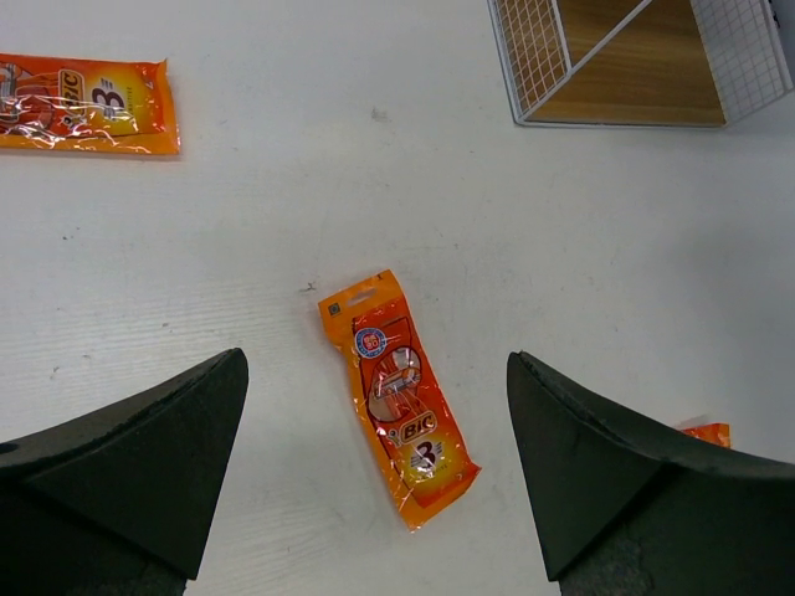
* **fingertip-to-orange packet @ column 404, row 415 distance:** 23 centimeters
